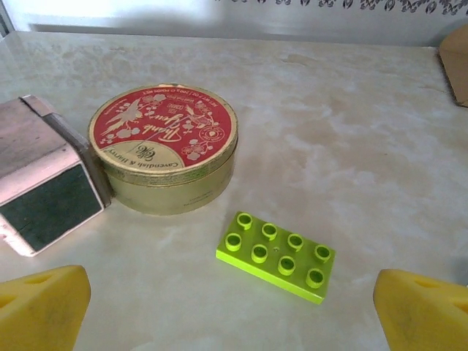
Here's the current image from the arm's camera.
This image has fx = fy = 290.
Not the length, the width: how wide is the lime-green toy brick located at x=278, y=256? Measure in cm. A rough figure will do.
I'd say 3 cm.
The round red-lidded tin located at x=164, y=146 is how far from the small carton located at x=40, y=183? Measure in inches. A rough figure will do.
That's roughly 3 in.
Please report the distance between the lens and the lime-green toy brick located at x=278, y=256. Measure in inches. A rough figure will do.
About 6 in.
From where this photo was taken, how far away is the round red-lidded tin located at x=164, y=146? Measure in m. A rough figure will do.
Estimated at 0.18 m.
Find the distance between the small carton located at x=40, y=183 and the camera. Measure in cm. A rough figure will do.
Depth: 14 cm.
